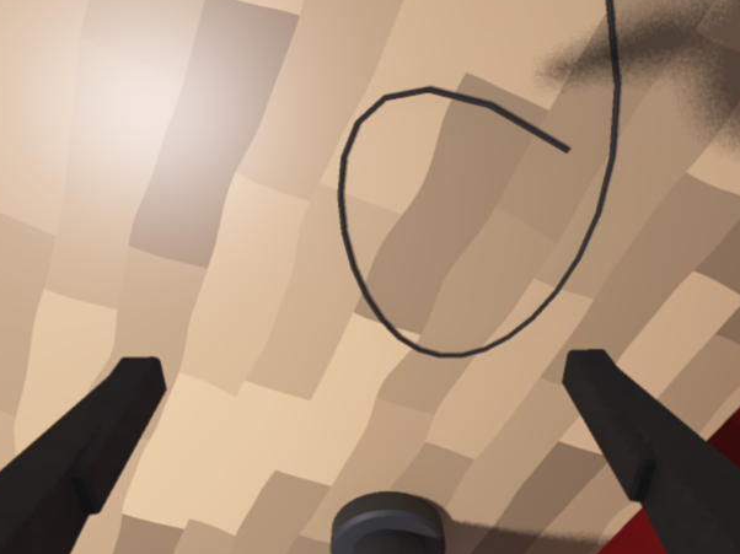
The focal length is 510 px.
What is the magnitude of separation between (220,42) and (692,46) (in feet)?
0.770

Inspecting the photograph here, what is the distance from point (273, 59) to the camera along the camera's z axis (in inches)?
10.19

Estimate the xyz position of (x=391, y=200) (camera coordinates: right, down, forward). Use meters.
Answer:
(0.012, -0.043, 0.291)

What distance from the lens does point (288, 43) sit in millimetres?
256

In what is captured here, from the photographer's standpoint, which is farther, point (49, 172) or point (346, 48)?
point (49, 172)

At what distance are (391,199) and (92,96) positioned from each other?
164 millimetres

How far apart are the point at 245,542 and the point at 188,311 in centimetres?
21.7

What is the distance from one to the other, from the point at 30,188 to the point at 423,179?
219 mm

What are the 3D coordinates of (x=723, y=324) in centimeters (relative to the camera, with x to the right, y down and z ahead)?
(22.7, 3.1, 32.6)

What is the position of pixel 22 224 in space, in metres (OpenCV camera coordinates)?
(-0.199, -0.030, 0.297)

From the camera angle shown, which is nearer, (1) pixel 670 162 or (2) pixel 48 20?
(2) pixel 48 20

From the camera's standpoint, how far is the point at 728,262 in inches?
12.09

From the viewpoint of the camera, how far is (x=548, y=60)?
25.8cm

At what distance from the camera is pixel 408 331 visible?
1.078 feet

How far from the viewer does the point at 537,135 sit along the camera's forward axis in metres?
0.272

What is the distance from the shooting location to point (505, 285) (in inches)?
12.37

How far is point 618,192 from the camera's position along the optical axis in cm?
28.8

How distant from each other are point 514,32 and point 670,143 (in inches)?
4.17

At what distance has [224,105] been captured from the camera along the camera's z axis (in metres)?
0.268

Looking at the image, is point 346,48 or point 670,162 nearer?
point 346,48

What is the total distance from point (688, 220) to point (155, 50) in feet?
0.999
